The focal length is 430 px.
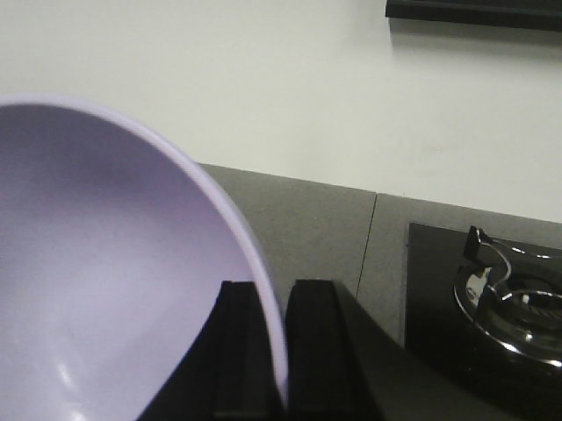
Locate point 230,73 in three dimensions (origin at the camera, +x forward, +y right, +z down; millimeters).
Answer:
(819, -97, -233)

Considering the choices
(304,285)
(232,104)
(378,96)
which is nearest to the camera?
(304,285)

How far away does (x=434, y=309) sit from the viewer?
540mm

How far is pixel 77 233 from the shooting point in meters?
0.160

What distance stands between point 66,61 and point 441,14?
0.724 m

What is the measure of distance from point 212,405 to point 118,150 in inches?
3.39

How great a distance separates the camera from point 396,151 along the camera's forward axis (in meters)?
0.799

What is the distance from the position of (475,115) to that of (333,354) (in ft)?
2.433

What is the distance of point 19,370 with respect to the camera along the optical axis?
160 mm

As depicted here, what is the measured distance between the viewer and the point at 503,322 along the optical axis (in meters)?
0.509

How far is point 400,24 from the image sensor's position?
714 mm

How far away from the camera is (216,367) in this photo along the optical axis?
8.1cm

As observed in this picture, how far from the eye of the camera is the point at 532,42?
67.5cm

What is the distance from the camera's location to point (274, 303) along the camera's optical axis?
0.095 m

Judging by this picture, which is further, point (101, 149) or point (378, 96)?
point (378, 96)

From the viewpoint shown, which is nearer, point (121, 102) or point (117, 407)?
point (117, 407)

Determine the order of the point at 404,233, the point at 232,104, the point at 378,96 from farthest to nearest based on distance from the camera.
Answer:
1. the point at 232,104
2. the point at 378,96
3. the point at 404,233

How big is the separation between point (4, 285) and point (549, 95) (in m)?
0.776

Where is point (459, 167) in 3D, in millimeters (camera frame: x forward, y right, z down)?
(781, 315, -54)

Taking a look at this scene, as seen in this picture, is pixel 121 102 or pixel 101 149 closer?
pixel 101 149

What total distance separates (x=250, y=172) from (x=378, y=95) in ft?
0.951

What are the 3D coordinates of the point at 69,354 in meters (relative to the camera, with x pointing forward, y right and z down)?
(0.166, -0.080, 0.060)

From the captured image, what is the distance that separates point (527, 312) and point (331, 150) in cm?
43.7
